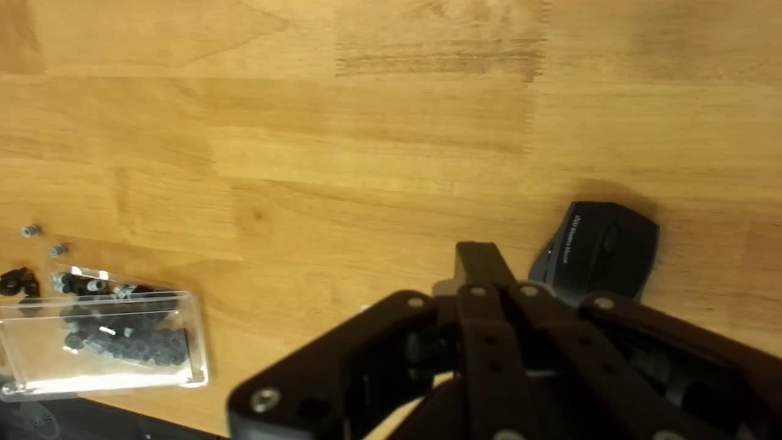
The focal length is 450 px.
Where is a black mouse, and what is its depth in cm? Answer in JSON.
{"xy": [595, 258], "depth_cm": 26.9}
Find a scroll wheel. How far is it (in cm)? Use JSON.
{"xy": [612, 233], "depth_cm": 26.9}
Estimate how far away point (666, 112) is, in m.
0.260
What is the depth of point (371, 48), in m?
0.297
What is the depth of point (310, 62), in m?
0.313
